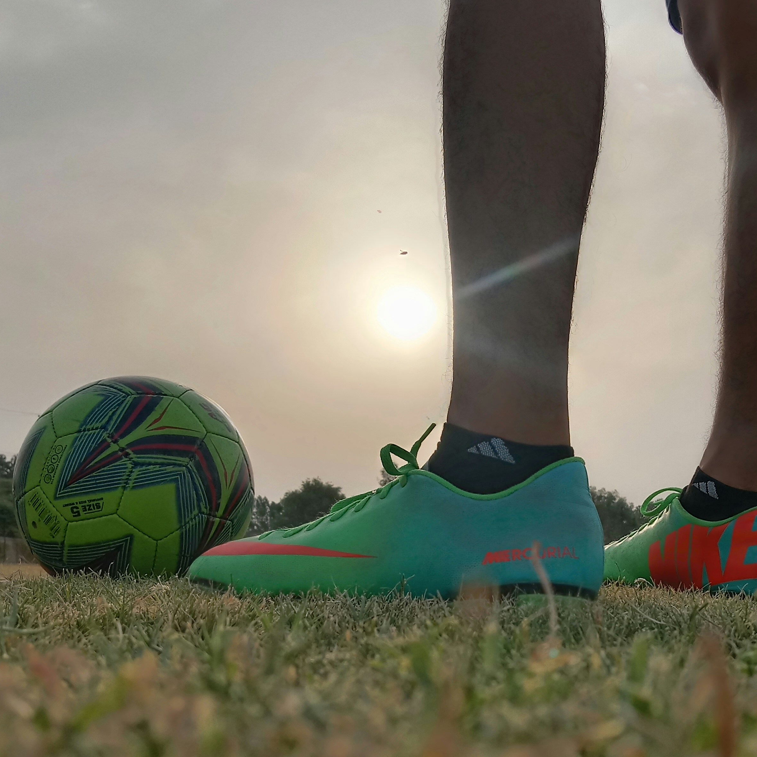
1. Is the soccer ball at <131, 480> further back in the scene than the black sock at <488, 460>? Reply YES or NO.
YES
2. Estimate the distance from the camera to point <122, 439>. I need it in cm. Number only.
111.9
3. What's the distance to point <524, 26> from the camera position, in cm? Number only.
62.0
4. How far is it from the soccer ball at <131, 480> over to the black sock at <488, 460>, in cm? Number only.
59.0
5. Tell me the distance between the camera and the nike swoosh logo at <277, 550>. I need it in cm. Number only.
68.2
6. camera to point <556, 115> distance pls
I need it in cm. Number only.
62.2
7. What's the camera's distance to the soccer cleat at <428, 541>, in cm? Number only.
63.1
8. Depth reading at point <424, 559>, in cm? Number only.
63.1
